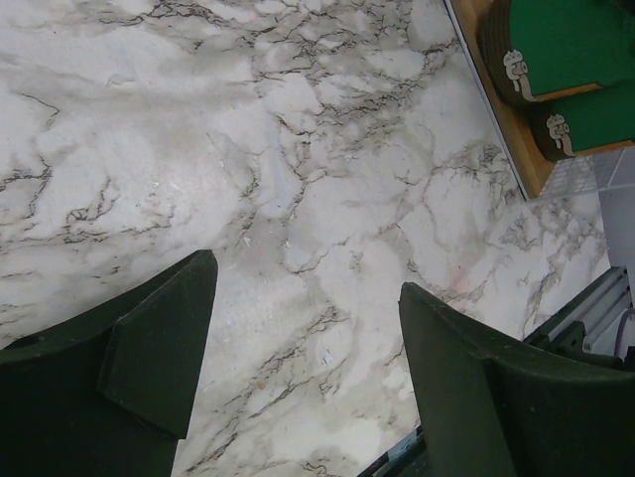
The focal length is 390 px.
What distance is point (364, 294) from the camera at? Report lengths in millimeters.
I'd estimate 280 millimeters.
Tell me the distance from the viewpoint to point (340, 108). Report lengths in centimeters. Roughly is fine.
28 centimeters, roughly.
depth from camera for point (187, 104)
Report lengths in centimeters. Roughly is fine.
Point (187, 104) sits about 21 centimeters away.
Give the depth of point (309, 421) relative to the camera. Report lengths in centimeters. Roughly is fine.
It's 24 centimeters away.
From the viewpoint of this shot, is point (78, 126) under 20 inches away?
yes
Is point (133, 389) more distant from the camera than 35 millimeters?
yes
